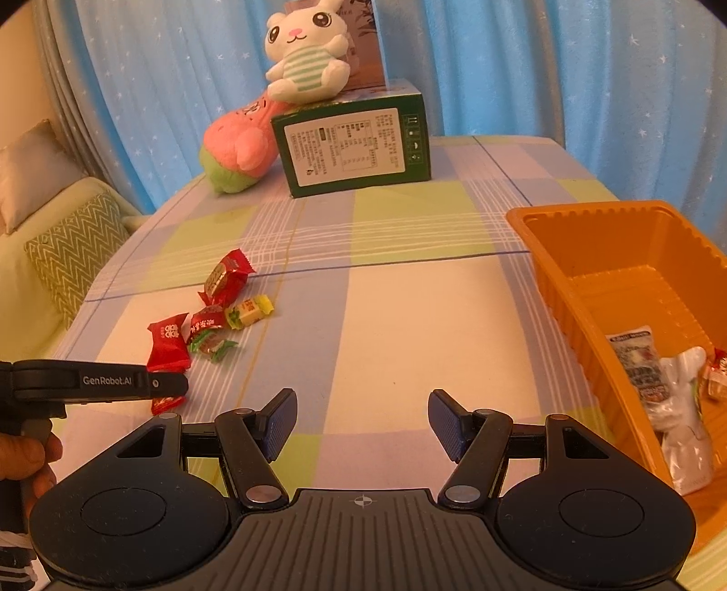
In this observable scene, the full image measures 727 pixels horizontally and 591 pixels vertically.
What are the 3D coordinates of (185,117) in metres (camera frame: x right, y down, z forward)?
(-0.561, -0.628, 0.853)

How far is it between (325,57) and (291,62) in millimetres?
47

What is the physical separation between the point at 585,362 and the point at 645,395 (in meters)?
0.05

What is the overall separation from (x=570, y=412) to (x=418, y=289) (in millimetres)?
165

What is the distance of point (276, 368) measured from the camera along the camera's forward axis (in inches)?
10.42

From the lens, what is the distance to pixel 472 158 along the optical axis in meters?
0.49

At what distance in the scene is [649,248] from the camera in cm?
25.7

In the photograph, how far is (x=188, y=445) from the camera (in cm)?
8.0

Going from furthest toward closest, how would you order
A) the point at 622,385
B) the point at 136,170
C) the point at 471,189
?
the point at 136,170 → the point at 471,189 → the point at 622,385

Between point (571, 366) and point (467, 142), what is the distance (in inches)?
19.30

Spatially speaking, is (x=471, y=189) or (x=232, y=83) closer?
(x=471, y=189)

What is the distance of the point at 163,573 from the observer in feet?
0.11

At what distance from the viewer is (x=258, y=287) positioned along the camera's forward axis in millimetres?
341

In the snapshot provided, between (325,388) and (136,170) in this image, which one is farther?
(136,170)

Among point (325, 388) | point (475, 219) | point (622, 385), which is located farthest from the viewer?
point (475, 219)

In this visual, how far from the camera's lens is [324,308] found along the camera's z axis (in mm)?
303

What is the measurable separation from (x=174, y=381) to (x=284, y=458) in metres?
0.10

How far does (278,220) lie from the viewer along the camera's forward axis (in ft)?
1.41

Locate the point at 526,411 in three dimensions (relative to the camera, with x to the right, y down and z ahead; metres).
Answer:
(0.110, 0.064, 0.202)

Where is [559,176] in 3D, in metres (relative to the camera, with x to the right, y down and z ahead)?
(0.297, -0.207, 0.421)

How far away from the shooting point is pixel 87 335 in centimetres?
34.4

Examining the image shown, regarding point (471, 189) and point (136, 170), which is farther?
point (136, 170)

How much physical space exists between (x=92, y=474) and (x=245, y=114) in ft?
1.97
